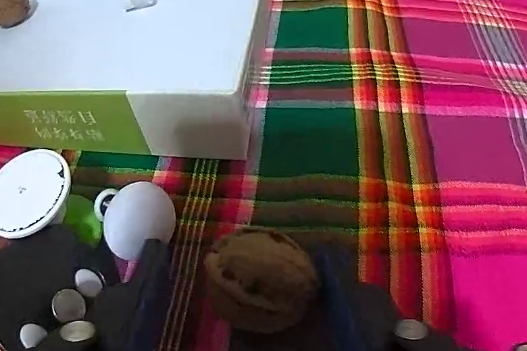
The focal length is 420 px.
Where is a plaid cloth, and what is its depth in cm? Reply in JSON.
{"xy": [513, 99], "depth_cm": 15.9}
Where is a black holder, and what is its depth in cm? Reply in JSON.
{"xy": [40, 288], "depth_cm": 10.6}
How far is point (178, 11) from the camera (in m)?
0.226
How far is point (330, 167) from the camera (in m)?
0.148
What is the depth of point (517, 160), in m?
0.139
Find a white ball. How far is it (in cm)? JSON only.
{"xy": [142, 221], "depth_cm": 12.3}
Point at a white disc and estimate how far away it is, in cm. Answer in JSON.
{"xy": [26, 194], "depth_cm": 11.8}
